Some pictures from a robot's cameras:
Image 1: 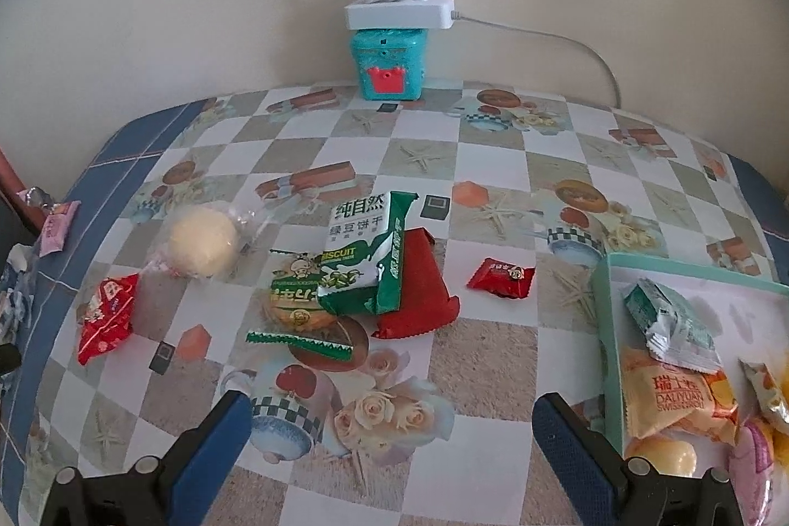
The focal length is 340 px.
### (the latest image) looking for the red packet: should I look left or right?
left

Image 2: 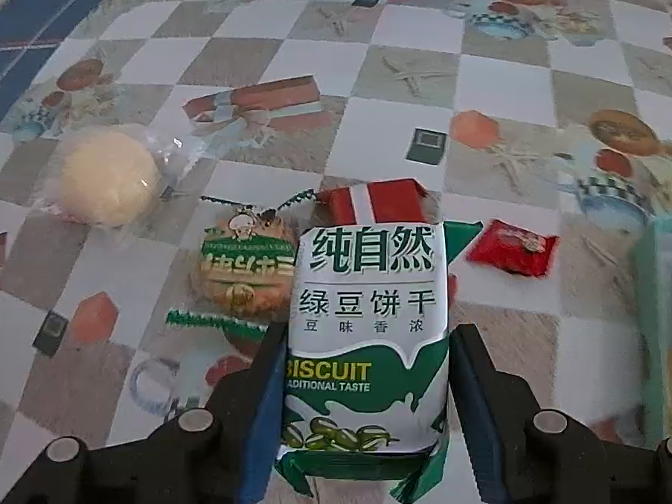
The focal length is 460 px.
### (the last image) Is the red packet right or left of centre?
right

